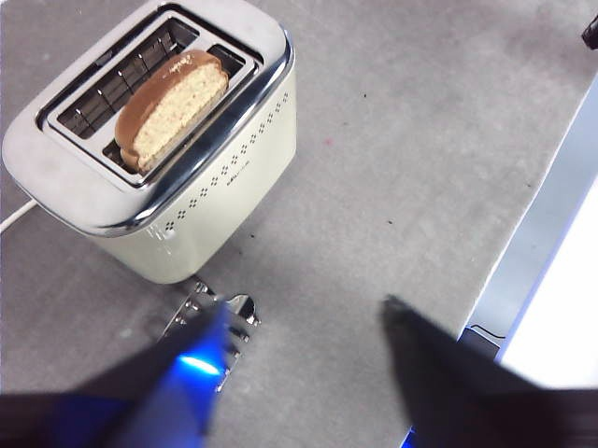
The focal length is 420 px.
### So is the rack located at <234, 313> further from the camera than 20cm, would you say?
yes

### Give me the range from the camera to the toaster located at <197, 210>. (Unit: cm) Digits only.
37.4

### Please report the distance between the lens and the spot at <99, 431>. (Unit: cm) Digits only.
6.4

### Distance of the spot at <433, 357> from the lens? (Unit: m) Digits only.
0.092

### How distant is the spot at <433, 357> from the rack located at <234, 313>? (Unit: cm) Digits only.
39.4

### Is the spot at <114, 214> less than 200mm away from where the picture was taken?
no

